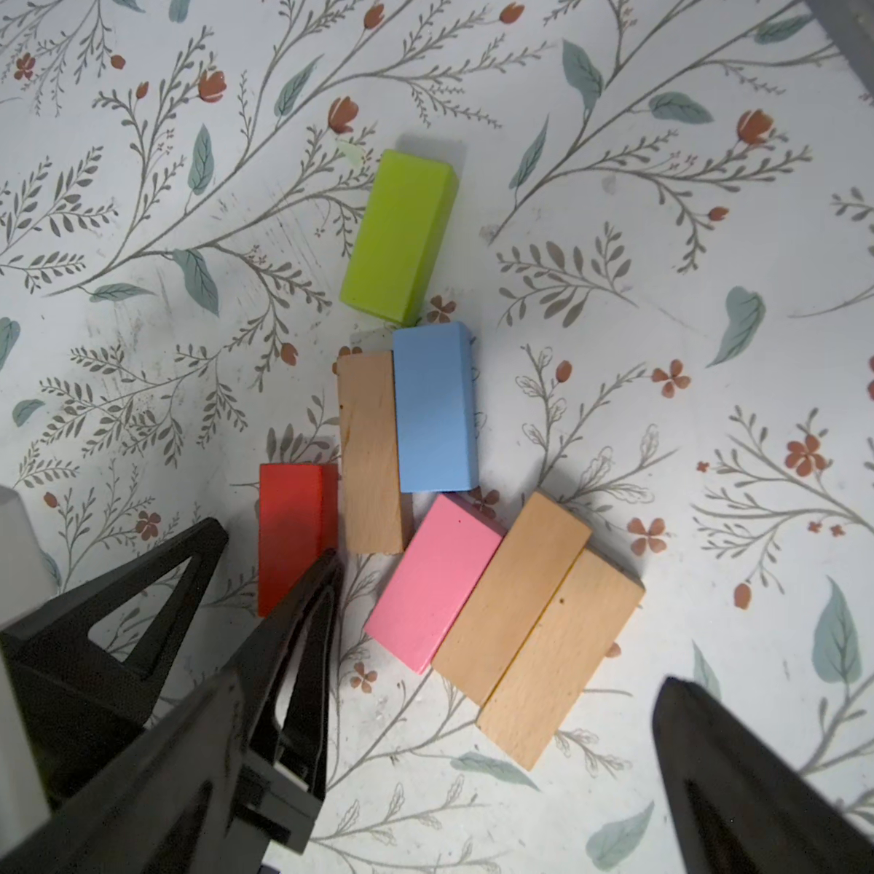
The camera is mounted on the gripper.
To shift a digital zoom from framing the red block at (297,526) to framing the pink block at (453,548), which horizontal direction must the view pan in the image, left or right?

Right

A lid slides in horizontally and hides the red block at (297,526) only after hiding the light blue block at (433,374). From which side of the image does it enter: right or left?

Right

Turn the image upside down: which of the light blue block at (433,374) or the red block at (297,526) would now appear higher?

The red block

